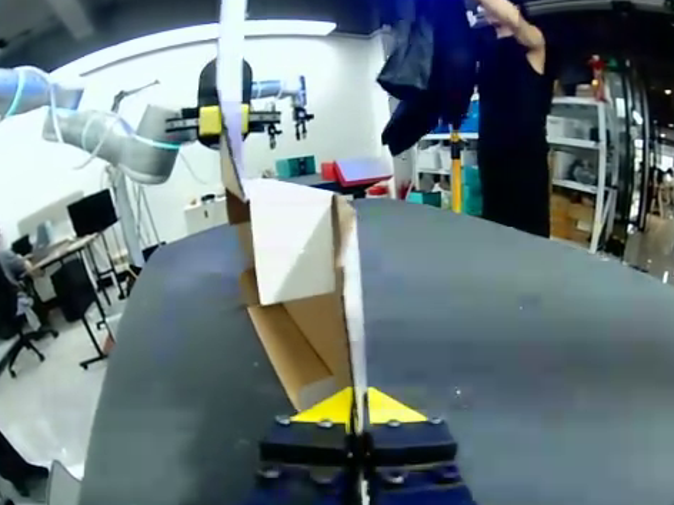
Question: which is nearer, the table located at x=566, y=335 or the cardboard box located at x=292, y=250
Tell me briefly.
Answer: Going with the cardboard box.

Question: I wonder if the spot at pixel x=389, y=116 is further away from the camera than the spot at pixel x=294, y=54. True or false?
Answer: true

Question: How far into the scene is the spot at pixel x=406, y=323, counting from the camera, in metres? Answer in a sentence.
Answer: I'd estimate 0.3 meters.

